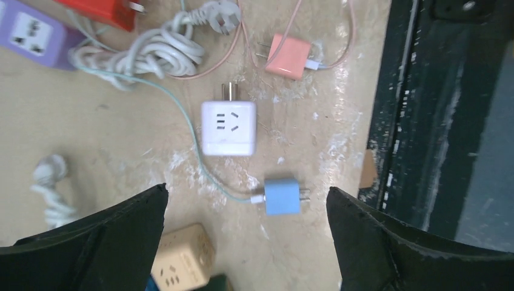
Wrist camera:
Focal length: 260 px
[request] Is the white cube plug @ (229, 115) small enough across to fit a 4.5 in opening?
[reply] Yes
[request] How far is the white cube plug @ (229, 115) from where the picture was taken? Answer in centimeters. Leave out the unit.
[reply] 26.6
